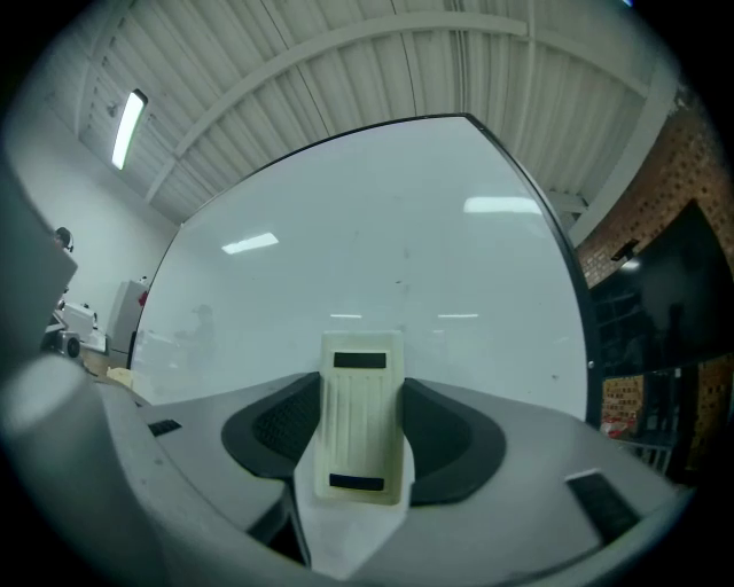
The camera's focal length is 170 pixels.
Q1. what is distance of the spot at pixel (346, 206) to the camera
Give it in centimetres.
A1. Approx. 20.0 centimetres.

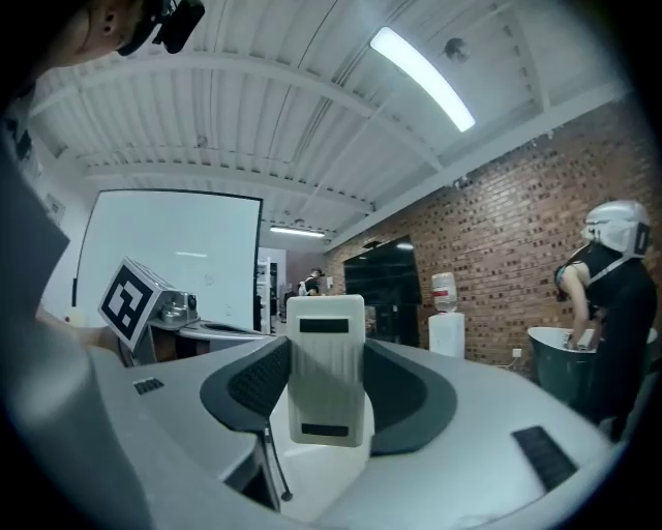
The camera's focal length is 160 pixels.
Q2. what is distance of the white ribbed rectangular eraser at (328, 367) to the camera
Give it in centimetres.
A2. Approx. 8.8 centimetres.

